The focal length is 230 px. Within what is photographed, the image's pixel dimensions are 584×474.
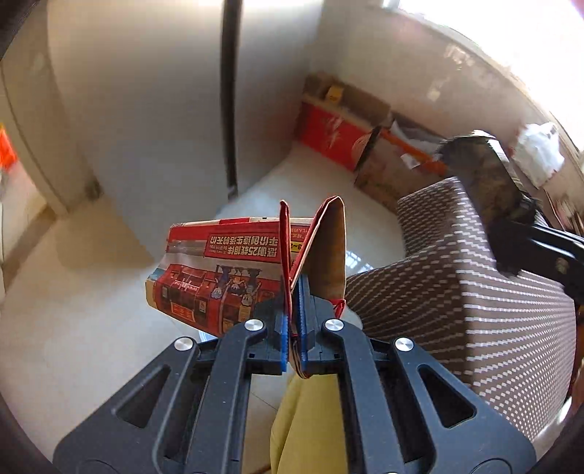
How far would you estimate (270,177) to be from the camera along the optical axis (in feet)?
3.686

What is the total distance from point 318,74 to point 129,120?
0.997 meters

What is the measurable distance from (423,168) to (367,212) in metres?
0.371

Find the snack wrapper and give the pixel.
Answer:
(485, 171)

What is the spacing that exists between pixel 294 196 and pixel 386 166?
0.470 metres

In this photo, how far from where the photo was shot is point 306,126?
1.196 metres

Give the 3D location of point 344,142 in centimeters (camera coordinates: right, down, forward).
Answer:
(26.9, -45.1, 112.8)

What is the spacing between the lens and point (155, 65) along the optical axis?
12.83 inches

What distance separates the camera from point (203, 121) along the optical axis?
579 millimetres

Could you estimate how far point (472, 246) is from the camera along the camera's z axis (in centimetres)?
17.9

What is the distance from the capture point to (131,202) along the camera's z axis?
1.714ft

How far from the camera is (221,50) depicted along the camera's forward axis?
1.447 ft

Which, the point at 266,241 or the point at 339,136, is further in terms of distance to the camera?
the point at 339,136

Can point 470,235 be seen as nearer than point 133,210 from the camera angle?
Yes

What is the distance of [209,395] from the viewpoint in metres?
0.043

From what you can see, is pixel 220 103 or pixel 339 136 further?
pixel 339 136

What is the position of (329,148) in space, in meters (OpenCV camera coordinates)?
(0.203, -0.443, 1.218)

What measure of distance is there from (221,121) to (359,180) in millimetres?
768

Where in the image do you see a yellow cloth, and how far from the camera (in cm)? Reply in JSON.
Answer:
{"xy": [310, 419], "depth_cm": 24.3}
